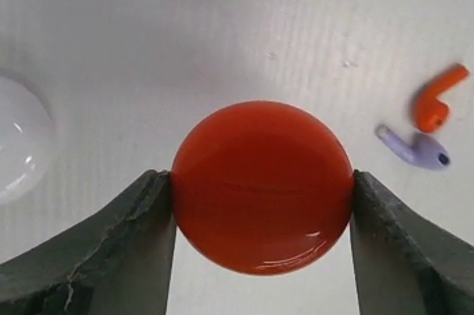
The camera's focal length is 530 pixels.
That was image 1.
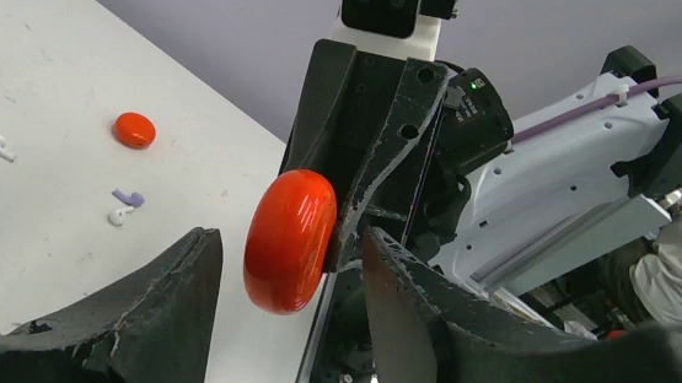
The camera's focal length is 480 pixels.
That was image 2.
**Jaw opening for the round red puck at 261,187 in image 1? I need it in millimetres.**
46

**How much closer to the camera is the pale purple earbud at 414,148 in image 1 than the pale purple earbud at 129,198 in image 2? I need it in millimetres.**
284

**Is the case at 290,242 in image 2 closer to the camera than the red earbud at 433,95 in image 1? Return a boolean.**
True

